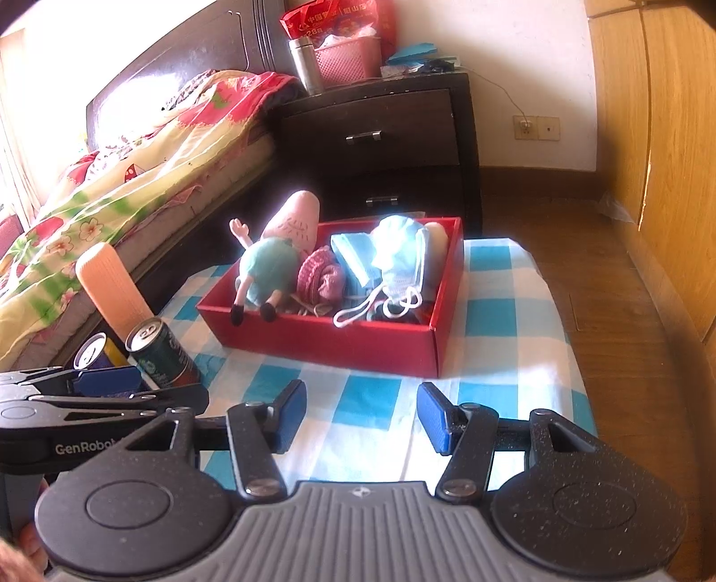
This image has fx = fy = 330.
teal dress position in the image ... (269, 264)
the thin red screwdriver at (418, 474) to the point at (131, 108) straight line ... Not in frame.
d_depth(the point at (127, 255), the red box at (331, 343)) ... 16.9 centimeters.
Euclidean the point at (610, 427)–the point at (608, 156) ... 84.3 centimeters.
